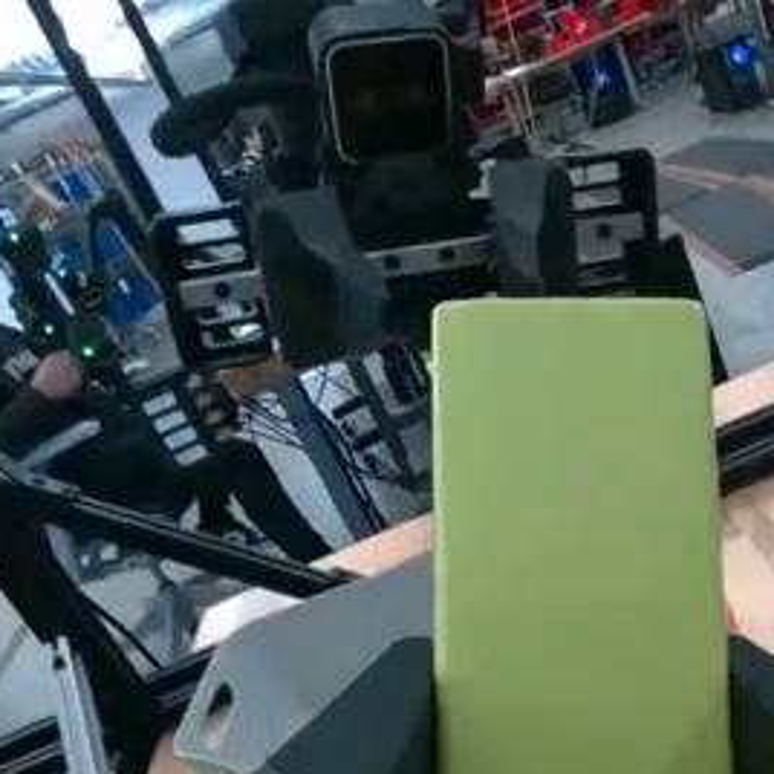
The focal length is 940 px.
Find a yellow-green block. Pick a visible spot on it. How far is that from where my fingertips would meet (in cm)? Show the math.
Where the fingertips would meet: pixel (583, 670), depth ≈ 10.9 cm
Yellow-green block: pixel (576, 501), depth ≈ 9.3 cm
Ahead = object depth - fingertip depth = 9.3 - 10.9 = -1.6 cm
Right of the fingertips ≈ -0.2 cm
Down from the fingertips ≈ -1.9 cm
Total distance = √(ahead² + right² + down²) = √((-1.6)² + (-0.2)² + (-1.9)²) = 2.5 cm
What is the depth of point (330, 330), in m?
0.318
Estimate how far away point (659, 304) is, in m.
0.097
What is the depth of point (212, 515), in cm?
211.5
